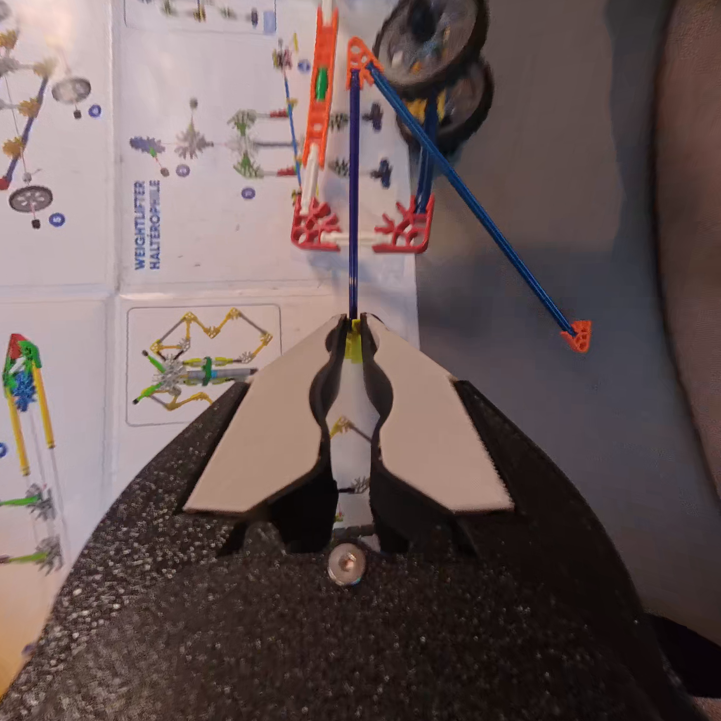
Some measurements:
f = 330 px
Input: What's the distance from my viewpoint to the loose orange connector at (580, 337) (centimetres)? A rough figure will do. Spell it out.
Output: sixteen centimetres
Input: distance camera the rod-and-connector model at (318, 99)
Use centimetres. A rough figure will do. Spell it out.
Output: fifteen centimetres
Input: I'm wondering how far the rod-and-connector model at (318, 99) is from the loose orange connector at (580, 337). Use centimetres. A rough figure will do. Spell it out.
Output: seventeen centimetres
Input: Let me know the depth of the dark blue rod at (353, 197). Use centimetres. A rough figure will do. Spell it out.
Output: fourteen centimetres
